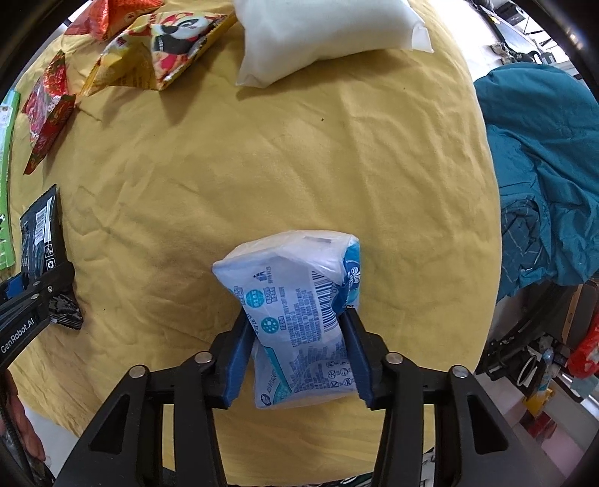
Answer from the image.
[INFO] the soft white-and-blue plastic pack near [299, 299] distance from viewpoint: 9.2 cm.
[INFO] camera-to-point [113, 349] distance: 12.5 cm.
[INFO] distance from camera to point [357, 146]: 10.2 cm.
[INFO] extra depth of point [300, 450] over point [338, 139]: 4.0 cm.
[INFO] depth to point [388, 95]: 9.7 cm.
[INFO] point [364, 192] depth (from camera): 10.6 cm.
